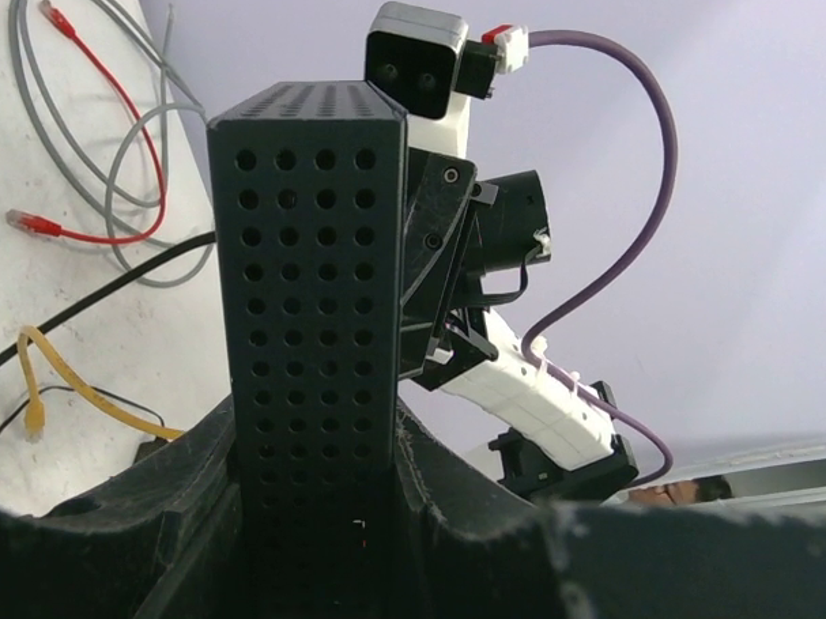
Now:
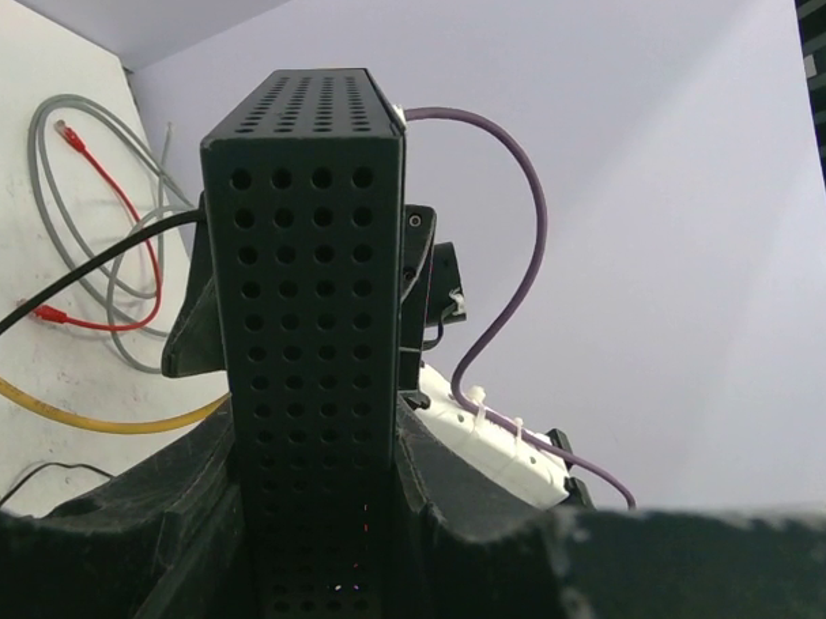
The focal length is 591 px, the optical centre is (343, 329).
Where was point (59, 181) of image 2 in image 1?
[46, 73]
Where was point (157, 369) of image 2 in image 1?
[163, 283]
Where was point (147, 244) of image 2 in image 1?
[149, 145]
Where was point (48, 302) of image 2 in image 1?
[40, 213]
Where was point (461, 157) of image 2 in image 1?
hidden
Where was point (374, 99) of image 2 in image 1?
moved
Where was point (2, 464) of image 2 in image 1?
out of view
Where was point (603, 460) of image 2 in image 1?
[624, 383]
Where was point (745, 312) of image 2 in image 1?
[796, 233]
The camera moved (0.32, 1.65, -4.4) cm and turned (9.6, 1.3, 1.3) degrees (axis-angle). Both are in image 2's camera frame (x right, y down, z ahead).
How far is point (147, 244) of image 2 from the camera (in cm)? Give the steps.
Match in image 1: (149, 145)
Lens distortion: small
With the camera's turn undone = (149, 145) rotated by (-9.6, -1.3, -1.3) degrees = (138, 253)
Disparity in x = 138 - 147 = -9 px, too small to triangulate
Depth by eye ≈ 79.2 cm
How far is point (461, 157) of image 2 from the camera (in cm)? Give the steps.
Match in image 1: hidden, so can't triangulate
Depth by eye ≈ 87.6 cm
